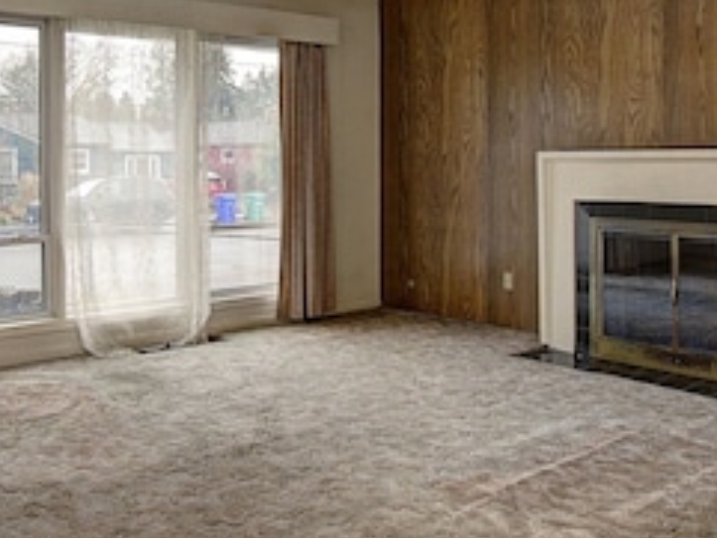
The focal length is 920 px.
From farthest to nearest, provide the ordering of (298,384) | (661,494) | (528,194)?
(528,194), (298,384), (661,494)

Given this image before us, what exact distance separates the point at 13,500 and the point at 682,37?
416 cm

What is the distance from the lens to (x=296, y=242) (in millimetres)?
6311

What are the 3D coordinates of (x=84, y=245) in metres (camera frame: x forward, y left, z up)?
(5.19, 1.58, 0.14)

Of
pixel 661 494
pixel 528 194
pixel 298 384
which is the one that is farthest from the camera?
pixel 528 194

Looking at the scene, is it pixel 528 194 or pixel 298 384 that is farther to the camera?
pixel 528 194

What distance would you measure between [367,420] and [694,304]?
1.98 meters

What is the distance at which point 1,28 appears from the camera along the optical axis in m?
4.82

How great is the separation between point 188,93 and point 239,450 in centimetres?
259

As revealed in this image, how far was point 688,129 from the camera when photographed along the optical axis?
523cm

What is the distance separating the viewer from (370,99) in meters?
6.81

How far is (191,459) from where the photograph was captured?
11.9 ft

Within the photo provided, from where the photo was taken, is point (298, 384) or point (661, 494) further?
point (298, 384)

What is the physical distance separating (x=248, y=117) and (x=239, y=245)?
865 mm

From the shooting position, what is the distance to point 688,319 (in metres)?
5.05

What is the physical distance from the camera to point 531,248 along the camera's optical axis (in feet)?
19.9

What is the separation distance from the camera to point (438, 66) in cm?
645

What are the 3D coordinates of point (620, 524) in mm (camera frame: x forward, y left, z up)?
(3123, -808, -780)

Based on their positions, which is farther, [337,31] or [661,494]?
[337,31]

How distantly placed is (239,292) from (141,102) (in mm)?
1528

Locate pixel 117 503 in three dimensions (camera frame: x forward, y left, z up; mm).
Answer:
(3174, 820, -775)

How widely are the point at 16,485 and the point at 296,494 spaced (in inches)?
39.1

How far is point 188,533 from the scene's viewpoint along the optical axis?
2.96 metres
